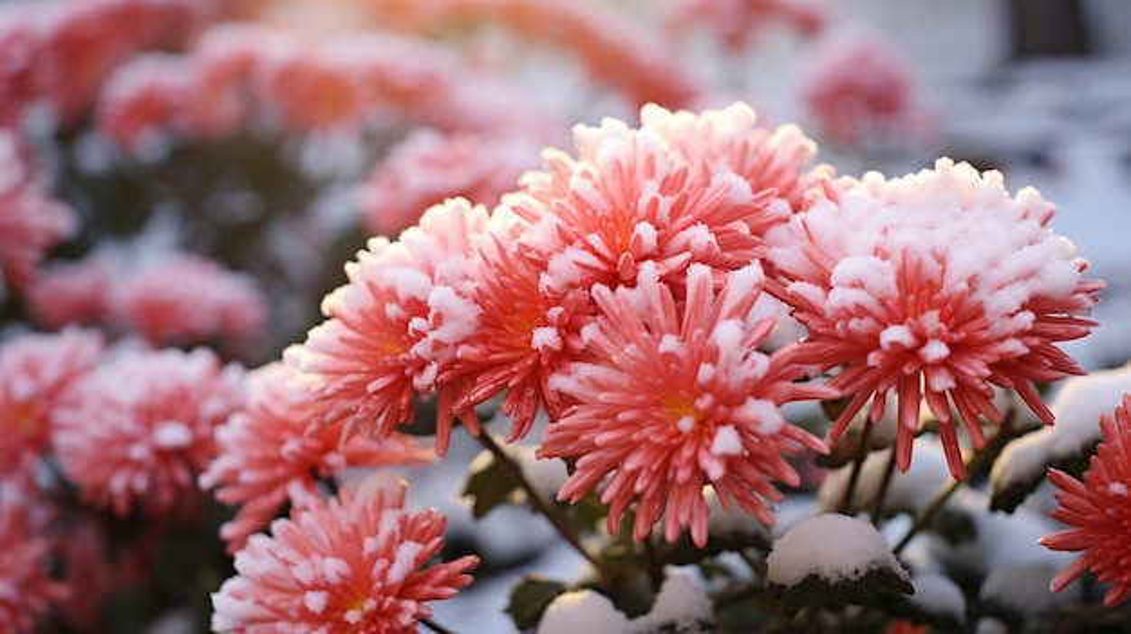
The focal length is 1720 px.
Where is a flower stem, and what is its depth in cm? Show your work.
Position in the image: (537, 499)
Edges: (481, 430), (606, 577)
Size in the image = sqrt((606 - 481)**2 + (577 - 430)**2) = 193 px
Physical size ~ 4.1 cm
Depth = focal length * physical size / size in the image = 1720 * 4.1 / 193 = 36.5 cm
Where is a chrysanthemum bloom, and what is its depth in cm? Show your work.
Position in the image: (933, 297)
Edges: (770, 261), (1088, 329)
Size in the image = sqrt((1088 - 770)**2 + (329 - 261)**2) = 325 px
Physical size ~ 5.4 cm
Depth = focal length * physical size / size in the image = 1720 * 5.4 / 325 = 28.6 cm
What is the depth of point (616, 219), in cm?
30.4
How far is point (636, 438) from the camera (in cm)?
28.0
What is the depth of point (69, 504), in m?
0.485
